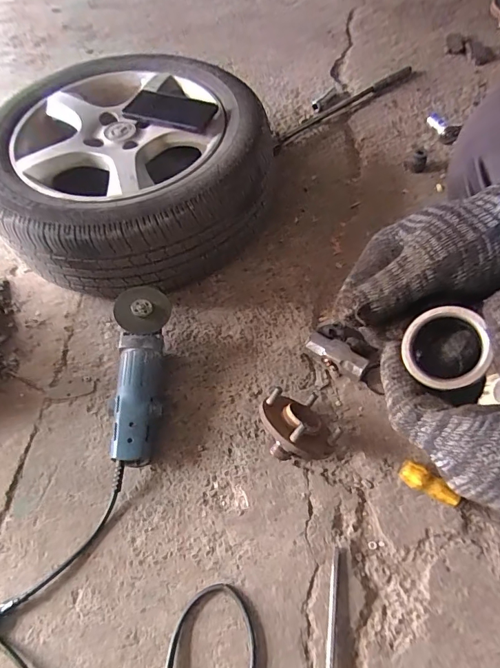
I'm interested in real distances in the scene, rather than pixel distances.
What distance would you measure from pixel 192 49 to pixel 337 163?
672mm

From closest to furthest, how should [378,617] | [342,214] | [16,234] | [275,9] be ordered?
[378,617] < [16,234] < [342,214] < [275,9]

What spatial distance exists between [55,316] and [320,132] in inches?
28.47

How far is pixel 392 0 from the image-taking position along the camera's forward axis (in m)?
1.42

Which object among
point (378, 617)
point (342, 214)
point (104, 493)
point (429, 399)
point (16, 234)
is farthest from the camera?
point (342, 214)

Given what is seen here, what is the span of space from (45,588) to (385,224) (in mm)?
828

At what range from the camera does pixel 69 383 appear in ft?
2.23

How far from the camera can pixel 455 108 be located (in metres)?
1.04

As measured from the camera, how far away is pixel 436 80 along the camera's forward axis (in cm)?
111.3

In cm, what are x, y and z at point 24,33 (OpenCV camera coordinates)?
(-68.5, -90.0, 138.3)

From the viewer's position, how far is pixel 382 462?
576 millimetres

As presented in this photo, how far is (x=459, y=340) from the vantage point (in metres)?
0.24

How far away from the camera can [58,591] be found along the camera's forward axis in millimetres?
506

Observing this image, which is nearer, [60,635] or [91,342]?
[60,635]

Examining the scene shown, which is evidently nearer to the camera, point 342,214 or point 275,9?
point 342,214

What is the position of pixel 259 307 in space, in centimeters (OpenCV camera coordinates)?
(1.9, -4.0, 74.4)

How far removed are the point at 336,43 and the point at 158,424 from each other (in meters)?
1.22

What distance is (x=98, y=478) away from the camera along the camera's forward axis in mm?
588

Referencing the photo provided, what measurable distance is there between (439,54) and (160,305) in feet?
3.62

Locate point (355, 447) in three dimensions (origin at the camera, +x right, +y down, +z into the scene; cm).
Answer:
(15.6, 17.1, 59.2)

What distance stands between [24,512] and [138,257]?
40.7 cm

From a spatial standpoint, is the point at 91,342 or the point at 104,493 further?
the point at 91,342

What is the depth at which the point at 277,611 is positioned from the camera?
1.571ft
